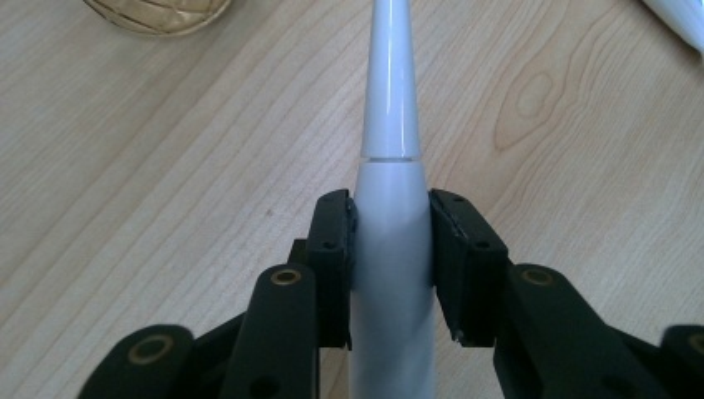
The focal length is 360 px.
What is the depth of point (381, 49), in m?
0.091
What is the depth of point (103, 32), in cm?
15.8
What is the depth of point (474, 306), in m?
0.075
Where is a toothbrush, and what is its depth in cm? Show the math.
Pixel: (391, 108)
Endpoints: (356, 199), (427, 199)
Size in pixels = 427 - 356 = 71 px
Physical size: about 1.8 cm
Distance from the camera = focal length * physical size / size in pixels = 360 * 1.8 / 71 = 9.1 cm
